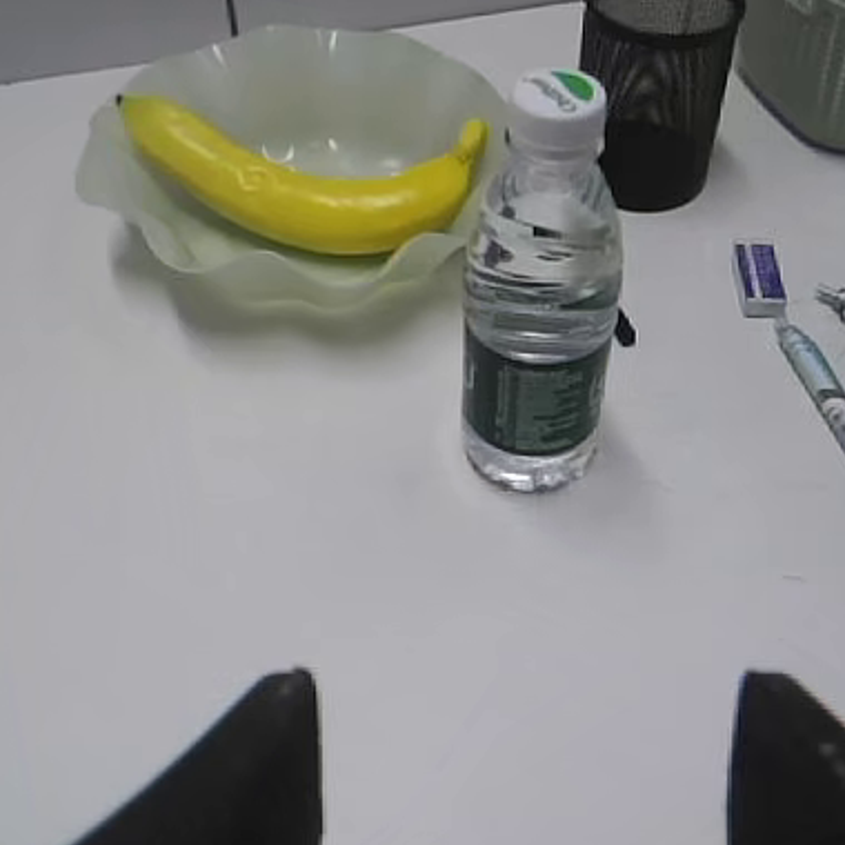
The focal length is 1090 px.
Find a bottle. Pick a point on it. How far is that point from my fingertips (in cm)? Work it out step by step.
Where the fingertips would meet: pixel (523, 776), depth ≈ 12.0 cm
Bottle: pixel (541, 343), depth ≈ 38.6 cm
Forward = object depth − fingertip depth = 38.6 − 12.0 = 26.6 cm
Right of the fingertips ≈ 1.2 cm
Down from the fingertips ≈ -7.4 cm
Straight-line distance = √(forward² + right² + down²) = √(26.6² + 1.2² + (-7.4)²) = 27.6 cm
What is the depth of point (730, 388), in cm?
50.4
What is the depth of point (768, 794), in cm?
10.3
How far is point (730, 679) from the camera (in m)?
0.401
